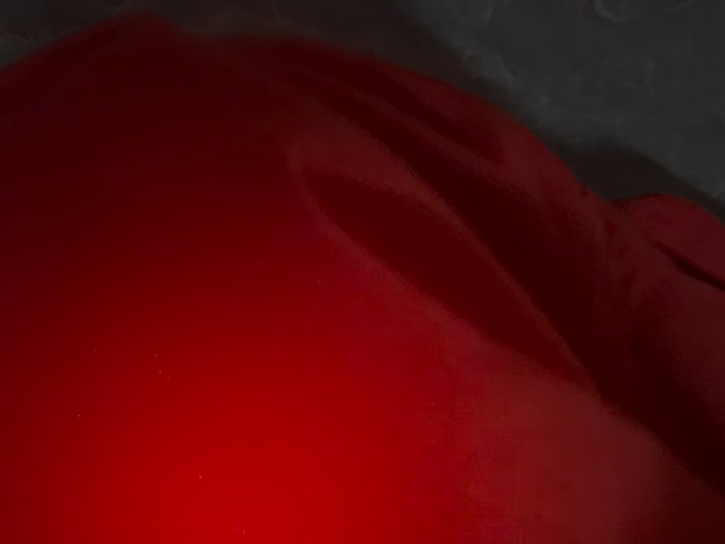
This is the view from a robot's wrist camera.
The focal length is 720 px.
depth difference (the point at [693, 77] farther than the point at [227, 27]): 8.8 cm
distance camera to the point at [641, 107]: 25.4 cm
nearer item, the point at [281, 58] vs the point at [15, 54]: the point at [15, 54]
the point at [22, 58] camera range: 14.8 cm
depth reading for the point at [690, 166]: 26.5 cm
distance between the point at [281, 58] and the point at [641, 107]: 12.1 cm
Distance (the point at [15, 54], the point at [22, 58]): 0.2 cm
